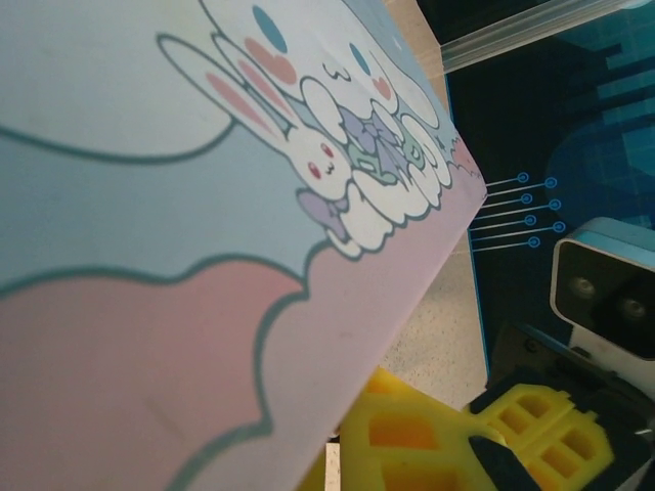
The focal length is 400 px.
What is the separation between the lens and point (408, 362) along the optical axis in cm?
34.0

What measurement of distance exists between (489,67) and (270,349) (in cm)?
79.9

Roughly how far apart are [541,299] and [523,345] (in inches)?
19.67

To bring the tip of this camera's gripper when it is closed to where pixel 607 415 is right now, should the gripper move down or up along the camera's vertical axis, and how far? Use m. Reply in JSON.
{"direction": "down", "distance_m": 0.030}

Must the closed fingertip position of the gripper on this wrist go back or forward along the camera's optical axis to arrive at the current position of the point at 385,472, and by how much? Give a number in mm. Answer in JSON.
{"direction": "back", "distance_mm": 37}

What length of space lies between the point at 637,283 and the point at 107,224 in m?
0.165

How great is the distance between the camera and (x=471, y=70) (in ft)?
2.391

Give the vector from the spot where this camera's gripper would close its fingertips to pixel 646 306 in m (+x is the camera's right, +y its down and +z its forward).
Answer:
(0.112, -0.012, 0.047)

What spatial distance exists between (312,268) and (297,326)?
1.0cm

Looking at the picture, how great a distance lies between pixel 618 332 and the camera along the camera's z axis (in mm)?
153

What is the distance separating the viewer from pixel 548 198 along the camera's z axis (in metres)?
0.639

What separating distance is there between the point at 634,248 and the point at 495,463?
12.6cm

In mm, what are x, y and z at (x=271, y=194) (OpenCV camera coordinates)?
(-8, -8, 61)

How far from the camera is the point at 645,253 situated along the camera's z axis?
5.44 inches

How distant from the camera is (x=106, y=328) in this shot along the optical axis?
0.038 meters

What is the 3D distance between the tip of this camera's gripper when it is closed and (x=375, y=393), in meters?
0.019

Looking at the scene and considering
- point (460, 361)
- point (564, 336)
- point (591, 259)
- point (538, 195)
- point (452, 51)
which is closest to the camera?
point (591, 259)

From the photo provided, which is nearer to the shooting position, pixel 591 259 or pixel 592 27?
pixel 591 259

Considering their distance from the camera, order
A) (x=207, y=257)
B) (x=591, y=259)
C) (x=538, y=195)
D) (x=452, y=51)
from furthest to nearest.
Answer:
1. (x=452, y=51)
2. (x=538, y=195)
3. (x=591, y=259)
4. (x=207, y=257)

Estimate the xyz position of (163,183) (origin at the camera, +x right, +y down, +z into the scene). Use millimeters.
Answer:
(-20, -7, 48)

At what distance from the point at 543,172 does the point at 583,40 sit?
0.220 metres

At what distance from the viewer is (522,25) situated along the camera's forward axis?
66.3 cm

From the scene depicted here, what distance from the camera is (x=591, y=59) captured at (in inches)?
24.73

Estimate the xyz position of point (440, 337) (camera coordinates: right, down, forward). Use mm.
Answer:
(121, 98, 425)

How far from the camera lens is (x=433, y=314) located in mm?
417

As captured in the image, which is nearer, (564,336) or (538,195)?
(564,336)

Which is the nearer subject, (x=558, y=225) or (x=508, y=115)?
(x=558, y=225)
